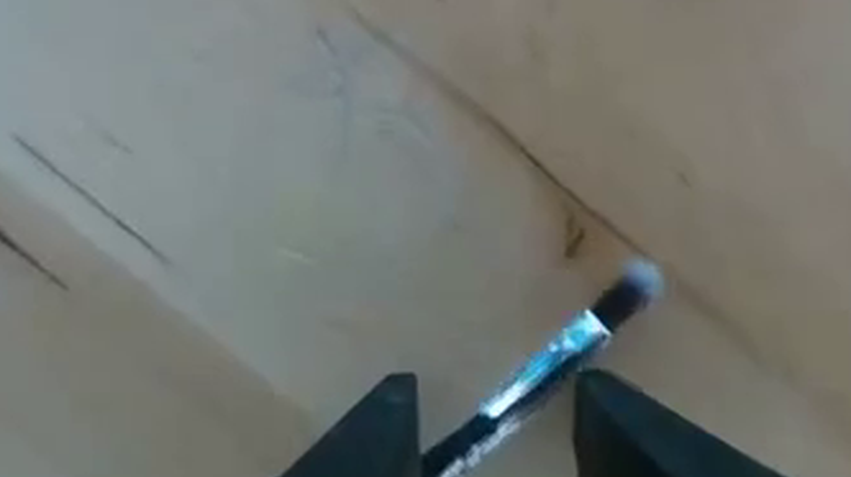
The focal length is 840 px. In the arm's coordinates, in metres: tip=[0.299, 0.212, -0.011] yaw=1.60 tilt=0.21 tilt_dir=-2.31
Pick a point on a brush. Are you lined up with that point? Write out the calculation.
Brush: pixel (457, 455)
Going straight down, the gripper lands at: (513, 412)
Gap right in the image ≈ -0.007 m
Gap up in the image ≈ -0.005 m
Image right, in the arm's axes = (cos(yaw), sin(yaw)) = (cos(1.60), sin(1.60)) = (-0.029, 1.000)
Image up, in the arm's axes = (-sin(yaw), cos(yaw)) = (-1.000, -0.029)
Move = gap right × image right + gap up × image up = -0.007 × (-0.029, 1.000) + (-0.005) × (-1.000, -0.029) = (0.005, -0.007) m
New position = tip + move = (0.299, 0.212) + (0.005, -0.007) = (0.304, 0.205) m
Length of the move = √(0.005² + (-0.007)²) = 0.009 m
Lined up (within 0.02 m)? 0.009 < 0.02, so yes
